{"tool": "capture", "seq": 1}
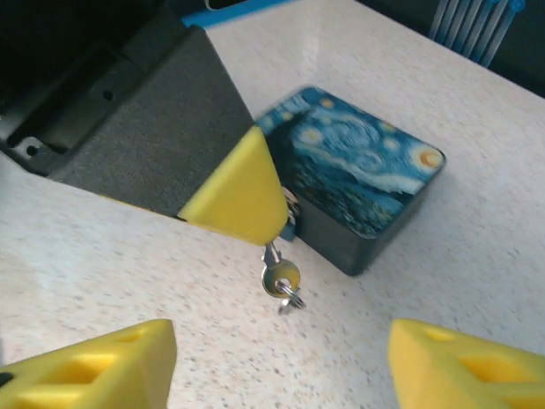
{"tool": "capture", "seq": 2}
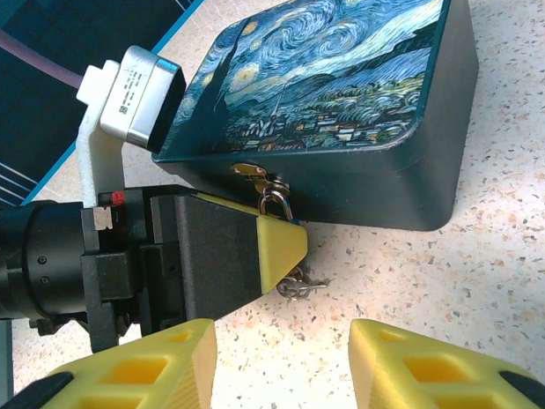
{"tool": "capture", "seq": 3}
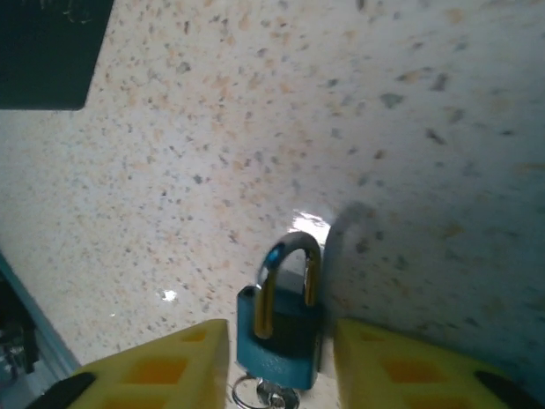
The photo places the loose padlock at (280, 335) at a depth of 0.092 meters.
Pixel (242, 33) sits 0.095 meters from the camera.
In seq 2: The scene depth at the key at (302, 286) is 0.199 meters.
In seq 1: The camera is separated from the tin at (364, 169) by 0.307 meters.
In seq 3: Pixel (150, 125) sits 0.133 meters from the camera.
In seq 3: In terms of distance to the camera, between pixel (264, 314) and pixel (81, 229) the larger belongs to pixel (81, 229).
